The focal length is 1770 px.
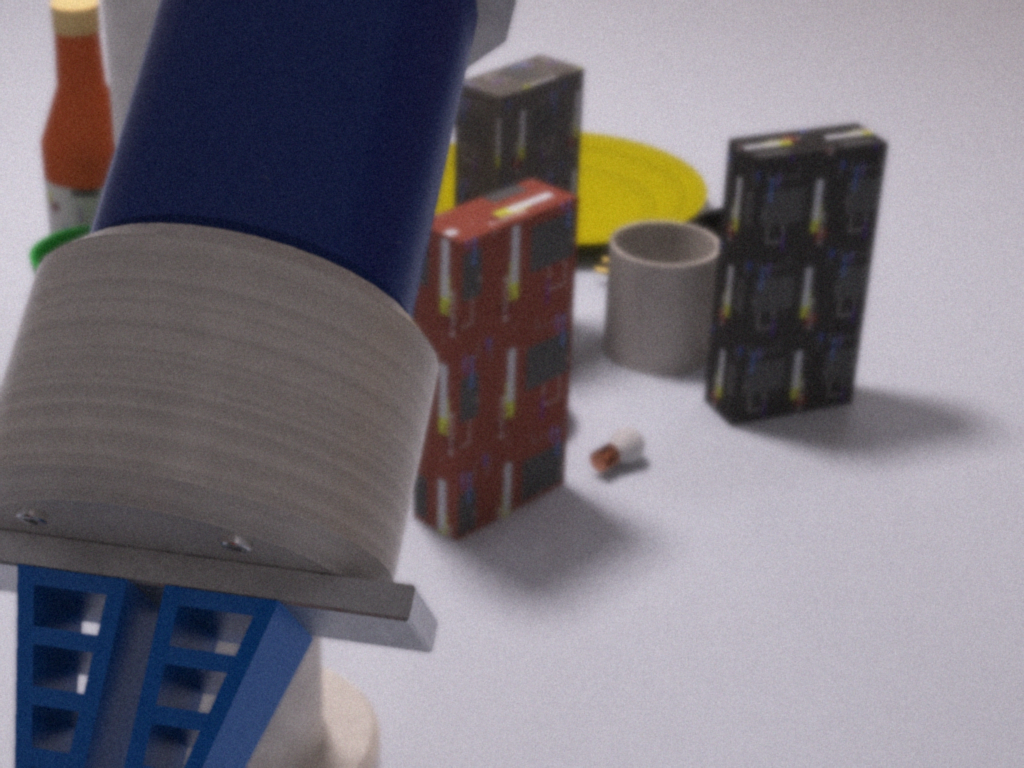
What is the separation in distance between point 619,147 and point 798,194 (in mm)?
462

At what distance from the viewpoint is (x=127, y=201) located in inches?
11.58

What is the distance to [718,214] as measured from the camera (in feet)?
4.48

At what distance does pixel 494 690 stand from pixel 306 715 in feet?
0.47

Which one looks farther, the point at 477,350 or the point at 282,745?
the point at 477,350

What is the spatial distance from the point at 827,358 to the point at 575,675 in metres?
0.34

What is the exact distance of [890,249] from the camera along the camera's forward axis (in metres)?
1.40

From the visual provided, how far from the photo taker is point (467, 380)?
97.1 centimetres

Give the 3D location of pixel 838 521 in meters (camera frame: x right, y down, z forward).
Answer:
(0.194, 0.082, 1.050)

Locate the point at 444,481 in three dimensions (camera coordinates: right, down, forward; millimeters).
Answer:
(-38, 56, 1007)

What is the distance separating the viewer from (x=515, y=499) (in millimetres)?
1045

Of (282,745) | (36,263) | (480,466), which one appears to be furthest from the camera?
(36,263)

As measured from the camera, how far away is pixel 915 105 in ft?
5.58

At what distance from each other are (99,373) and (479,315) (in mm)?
691

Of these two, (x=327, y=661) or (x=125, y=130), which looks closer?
(x=125, y=130)

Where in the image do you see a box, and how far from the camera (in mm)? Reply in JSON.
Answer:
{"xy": [793, 270], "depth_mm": 1105}

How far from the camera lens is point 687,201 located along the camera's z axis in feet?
4.68

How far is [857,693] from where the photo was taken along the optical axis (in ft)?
2.98
